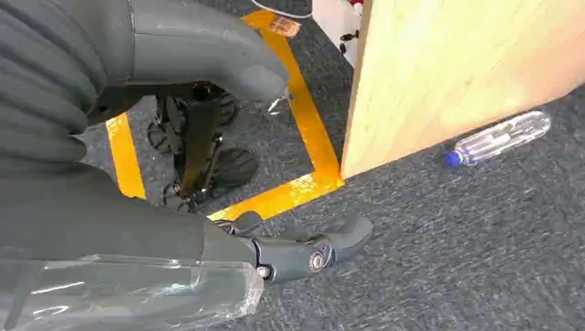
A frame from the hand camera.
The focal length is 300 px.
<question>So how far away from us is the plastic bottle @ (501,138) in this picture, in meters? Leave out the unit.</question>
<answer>0.684</answer>
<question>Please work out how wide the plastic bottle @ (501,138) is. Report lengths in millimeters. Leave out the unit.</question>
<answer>62</answer>
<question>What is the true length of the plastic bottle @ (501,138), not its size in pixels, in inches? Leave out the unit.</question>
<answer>10.6</answer>
